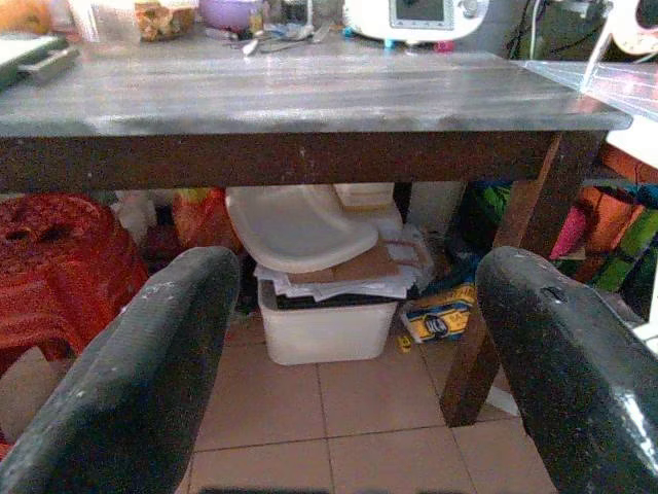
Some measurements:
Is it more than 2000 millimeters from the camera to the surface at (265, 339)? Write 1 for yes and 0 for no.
0
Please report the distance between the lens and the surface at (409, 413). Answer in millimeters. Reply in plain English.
The surface at (409, 413) has a depth from the camera of 942 millimeters.
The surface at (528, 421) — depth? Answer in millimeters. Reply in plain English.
Along the camera's viewing axis, the surface at (528, 421) is 78 millimeters out.
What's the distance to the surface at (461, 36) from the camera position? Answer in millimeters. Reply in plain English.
From the lens, the surface at (461, 36) is about 754 millimeters away.
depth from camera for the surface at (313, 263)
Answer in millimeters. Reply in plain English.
Seen from the camera, the surface at (313, 263) lies at a depth of 914 millimeters.
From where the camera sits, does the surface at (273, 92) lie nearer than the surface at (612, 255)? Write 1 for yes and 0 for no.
1
